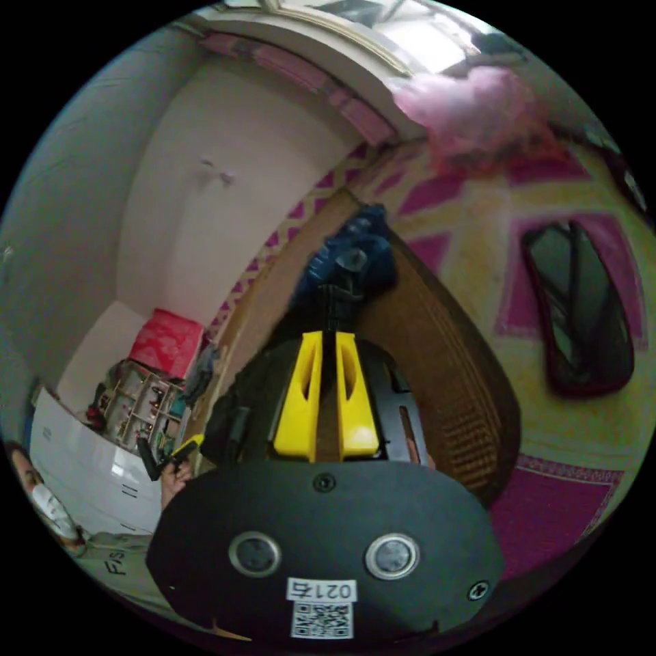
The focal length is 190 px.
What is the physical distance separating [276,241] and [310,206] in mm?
636

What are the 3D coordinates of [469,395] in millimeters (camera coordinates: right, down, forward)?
(159, 70, 176)

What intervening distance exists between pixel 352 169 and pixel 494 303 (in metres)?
2.354

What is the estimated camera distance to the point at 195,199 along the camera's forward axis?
1.759m

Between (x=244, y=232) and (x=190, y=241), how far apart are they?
87.9 centimetres

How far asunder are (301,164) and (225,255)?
63.15 inches

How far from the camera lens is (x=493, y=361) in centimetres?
17.1

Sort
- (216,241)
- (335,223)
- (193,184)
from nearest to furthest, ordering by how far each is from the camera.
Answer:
1. (335,223)
2. (193,184)
3. (216,241)

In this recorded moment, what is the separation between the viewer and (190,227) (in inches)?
79.56

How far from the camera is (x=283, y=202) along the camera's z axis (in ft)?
6.453

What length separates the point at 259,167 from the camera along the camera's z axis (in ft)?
5.377

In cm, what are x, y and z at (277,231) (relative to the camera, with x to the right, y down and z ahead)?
(-64.3, -130.0, 222.0)

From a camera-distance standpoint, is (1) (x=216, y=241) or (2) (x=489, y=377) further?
(1) (x=216, y=241)

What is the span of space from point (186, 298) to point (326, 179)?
300.5 cm

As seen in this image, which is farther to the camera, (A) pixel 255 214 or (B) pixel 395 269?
(A) pixel 255 214

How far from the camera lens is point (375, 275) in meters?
0.389

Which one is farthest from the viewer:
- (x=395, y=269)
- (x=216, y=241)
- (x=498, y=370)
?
(x=216, y=241)

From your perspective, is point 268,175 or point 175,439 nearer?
point 268,175

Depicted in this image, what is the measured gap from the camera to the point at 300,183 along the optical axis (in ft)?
5.963

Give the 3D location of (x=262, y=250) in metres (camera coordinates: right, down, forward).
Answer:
(-0.889, -1.123, 2.397)

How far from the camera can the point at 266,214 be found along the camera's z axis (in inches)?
81.01

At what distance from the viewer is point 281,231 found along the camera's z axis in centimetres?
221.7

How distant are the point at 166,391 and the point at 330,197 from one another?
13.716 ft
